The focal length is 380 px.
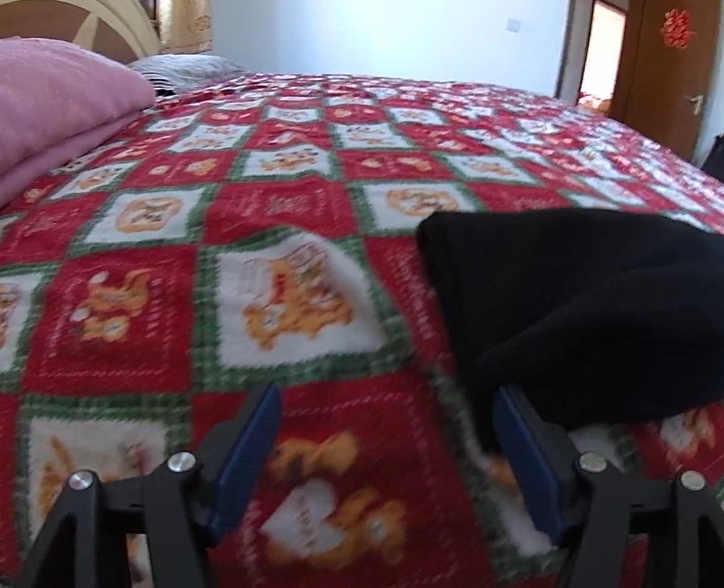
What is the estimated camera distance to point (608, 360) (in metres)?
0.121

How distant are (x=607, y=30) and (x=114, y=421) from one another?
5466 millimetres

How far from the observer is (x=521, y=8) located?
5.955 ft

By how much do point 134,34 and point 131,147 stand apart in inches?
44.48

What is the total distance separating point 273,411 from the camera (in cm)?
10.6

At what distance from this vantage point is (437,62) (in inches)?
80.78

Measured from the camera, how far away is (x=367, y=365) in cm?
14.8

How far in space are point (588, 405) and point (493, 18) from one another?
2.671m

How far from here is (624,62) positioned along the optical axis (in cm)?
213.5

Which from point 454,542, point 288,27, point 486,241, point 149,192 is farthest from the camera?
point 288,27

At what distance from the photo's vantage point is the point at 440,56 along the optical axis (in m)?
2.028

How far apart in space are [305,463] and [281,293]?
0.081 m

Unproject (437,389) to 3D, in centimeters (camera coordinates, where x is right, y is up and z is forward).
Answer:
(2.8, -3.7, 13.8)

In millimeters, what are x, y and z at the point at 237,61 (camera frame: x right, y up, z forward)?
(-789, 1421, 1890)

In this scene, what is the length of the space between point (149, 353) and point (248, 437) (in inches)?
3.38

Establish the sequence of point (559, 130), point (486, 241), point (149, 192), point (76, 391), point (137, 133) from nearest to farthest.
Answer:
point (76, 391) < point (486, 241) < point (149, 192) < point (137, 133) < point (559, 130)

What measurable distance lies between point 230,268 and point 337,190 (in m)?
0.113

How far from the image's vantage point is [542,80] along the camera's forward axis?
2.141 metres

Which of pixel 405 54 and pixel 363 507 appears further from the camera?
pixel 405 54

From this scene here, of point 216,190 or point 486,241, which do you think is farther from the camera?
point 216,190

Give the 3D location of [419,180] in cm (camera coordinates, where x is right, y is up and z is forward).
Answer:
(4.6, 9.3, 29.2)

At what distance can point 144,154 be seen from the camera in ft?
1.096

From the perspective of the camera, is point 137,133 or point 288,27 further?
point 288,27
